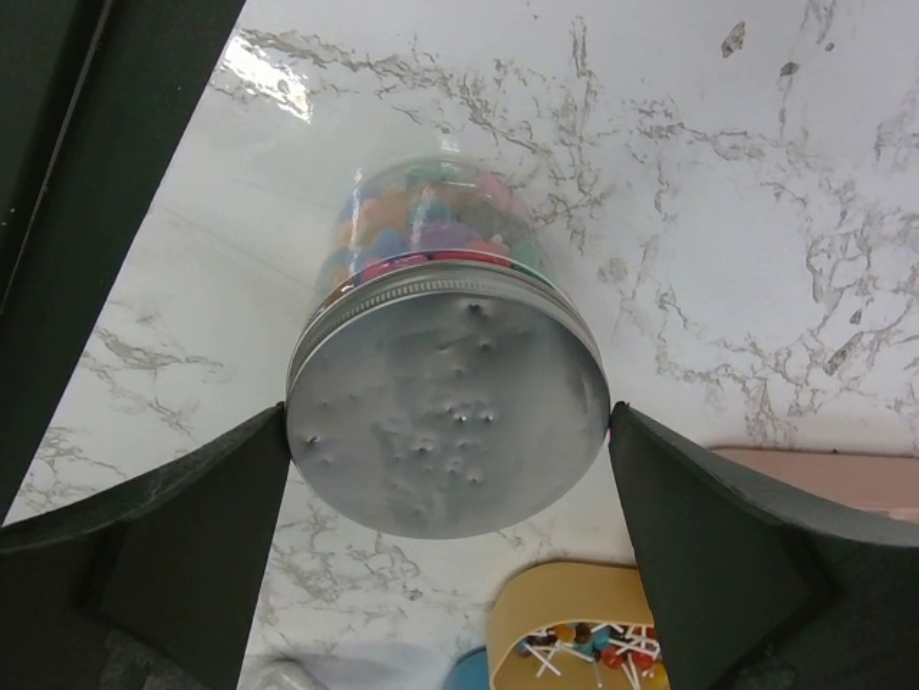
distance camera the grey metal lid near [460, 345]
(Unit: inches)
5.1in

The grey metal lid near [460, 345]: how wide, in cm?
7.8cm

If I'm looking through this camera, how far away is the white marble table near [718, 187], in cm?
22.4cm

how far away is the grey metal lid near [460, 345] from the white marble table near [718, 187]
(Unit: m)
0.155m

